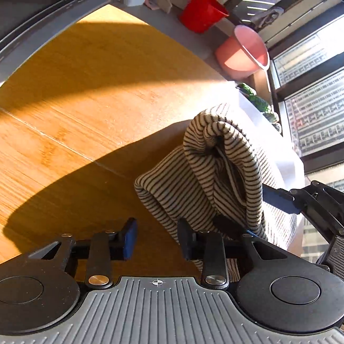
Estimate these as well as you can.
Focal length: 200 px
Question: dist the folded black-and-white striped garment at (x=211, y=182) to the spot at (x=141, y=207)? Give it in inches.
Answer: approx. 2.9 in

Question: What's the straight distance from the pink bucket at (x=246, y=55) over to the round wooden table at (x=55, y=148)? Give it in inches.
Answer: approx. 56.6 in

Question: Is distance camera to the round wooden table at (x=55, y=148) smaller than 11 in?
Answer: yes

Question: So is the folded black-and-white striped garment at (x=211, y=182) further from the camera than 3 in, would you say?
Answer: yes

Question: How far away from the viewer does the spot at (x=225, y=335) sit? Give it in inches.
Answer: approx. 1.5 in

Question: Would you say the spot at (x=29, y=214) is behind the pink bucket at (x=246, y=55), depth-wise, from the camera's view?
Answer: no

